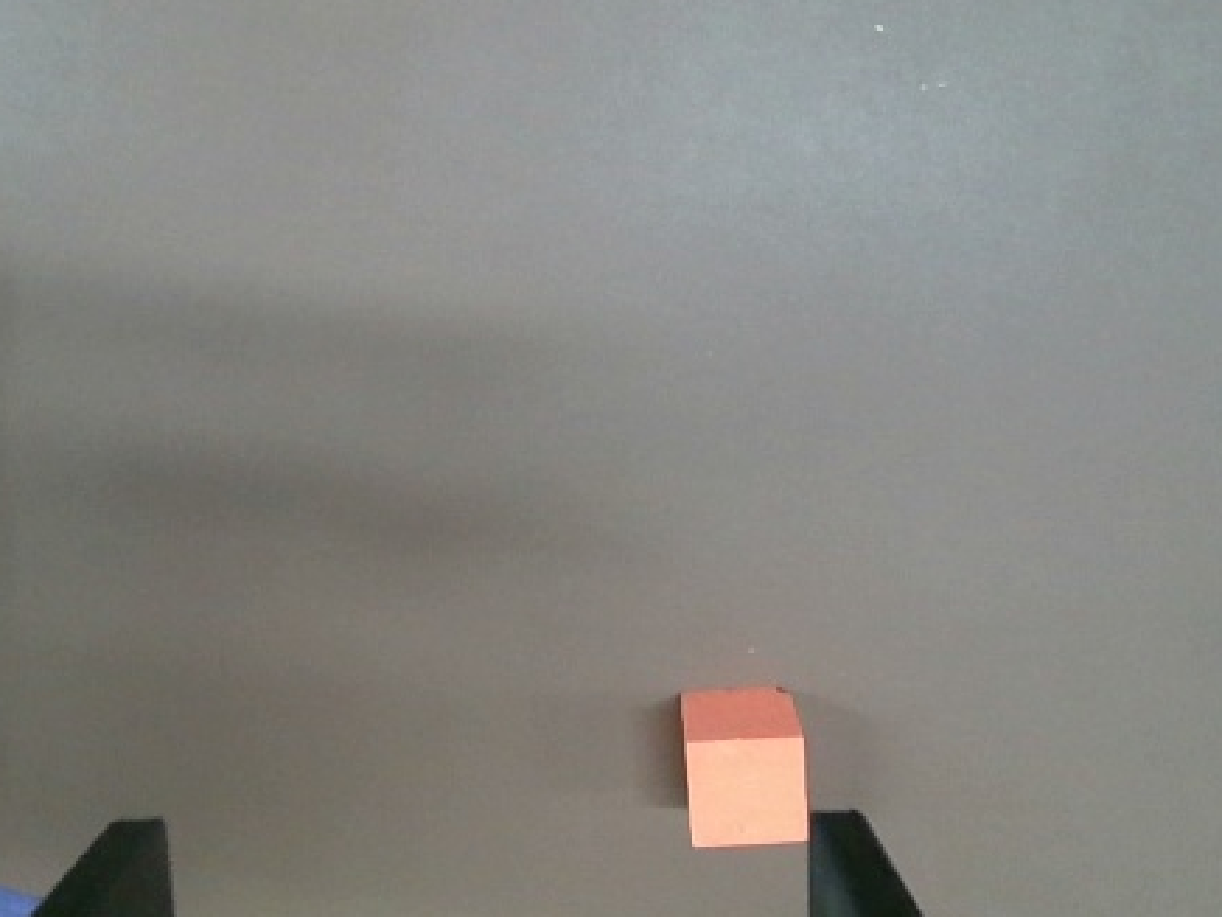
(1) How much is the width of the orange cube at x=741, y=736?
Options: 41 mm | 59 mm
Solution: 59 mm
